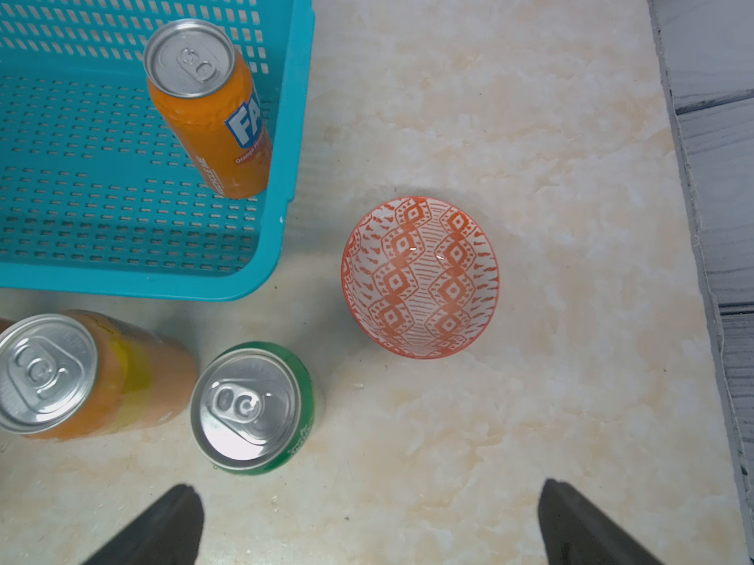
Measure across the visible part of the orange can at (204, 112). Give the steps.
Physical span ≈ 5.9 cm
Edge pixels: (174, 133), (252, 82)
Apparent span = √((252 - 174)² + (133 - 82)²) = 93 px
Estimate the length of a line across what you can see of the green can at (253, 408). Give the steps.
Physical span ≈ 6.0 cm
Edge pixels: (209, 364), (296, 451)
Apparent span = √((296 - 209)² + (451 - 364)²) = 123 px
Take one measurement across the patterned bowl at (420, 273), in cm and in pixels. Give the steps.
Physical span ≈ 11.5 cm
Edge pixels: (420, 196), (420, 358)
Apparent span = 358 - 196 = 162 px
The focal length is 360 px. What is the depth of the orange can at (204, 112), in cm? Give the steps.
Depth = focal length · physical span / apparent span = 360 · 5.9 / 93 = 22.8 cm
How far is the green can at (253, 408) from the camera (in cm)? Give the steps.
Depth = focal length · physical span / apparent span = 360 · 6.0 / 123 = 17.6 cm
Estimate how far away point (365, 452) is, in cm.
27.8
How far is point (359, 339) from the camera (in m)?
0.30
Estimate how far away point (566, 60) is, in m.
0.39
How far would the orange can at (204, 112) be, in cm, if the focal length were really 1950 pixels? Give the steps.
Depth = focal length · physical span / apparent span = 1950 · 5.9 / 93 = 123.7 cm
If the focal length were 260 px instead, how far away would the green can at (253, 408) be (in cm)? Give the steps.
Depth = focal length · physical span / apparent span = 260 · 6.0 / 123 = 12.7 cm
